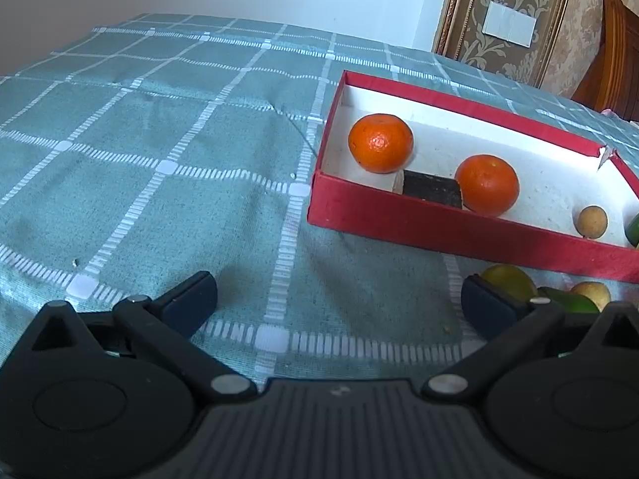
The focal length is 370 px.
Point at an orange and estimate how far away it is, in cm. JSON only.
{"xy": [381, 141], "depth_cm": 24.3}
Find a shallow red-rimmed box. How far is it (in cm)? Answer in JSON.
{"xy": [555, 163], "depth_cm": 34.9}
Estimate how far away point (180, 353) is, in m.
0.07
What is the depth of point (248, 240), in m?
0.18
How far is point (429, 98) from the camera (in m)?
0.34
